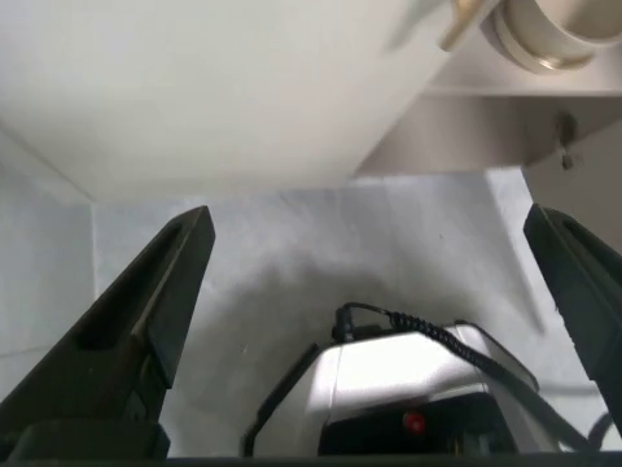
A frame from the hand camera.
Operator: Is it more than 0.7 m from the camera to pixel [436, 29]? Answer yes or no.
Robot: No
Operator: Is it more than 0.3 m from the camera to pixel [463, 99]? Answer yes or no.
Robot: Yes
Operator: Is it more than 1 m from the camera to pixel [52, 327]? Answer yes or no.
Robot: No
Operator: Is it more than 1 m from the camera to pixel [191, 396]? Answer yes or no.
Robot: No
Operator: Is it more than 0.1 m from the camera to pixel [364, 71]? Answer yes or no.
Robot: Yes
